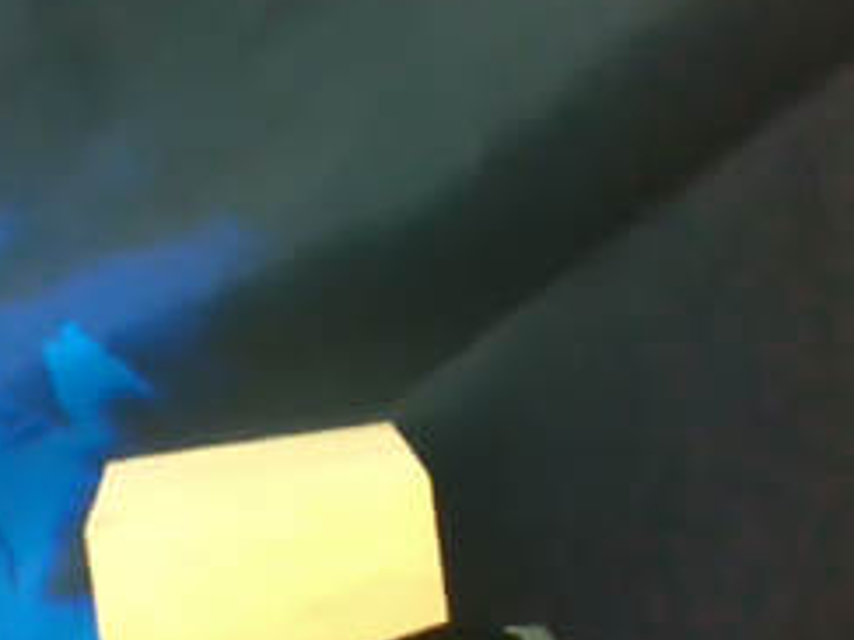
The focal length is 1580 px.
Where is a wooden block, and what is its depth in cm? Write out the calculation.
Position in the image: (260, 543)
Edges: (96, 594), (439, 545)
Span in the image = √((439 - 96)² + (594 - 545)²) = 346 px
Physical span ≈ 6.0 cm
Depth = focal length · physical span / span in the image = 1580 · 6.0 / 346 = 27.4 cm
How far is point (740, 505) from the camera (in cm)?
33.2
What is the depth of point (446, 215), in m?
0.329
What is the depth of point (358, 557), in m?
0.276
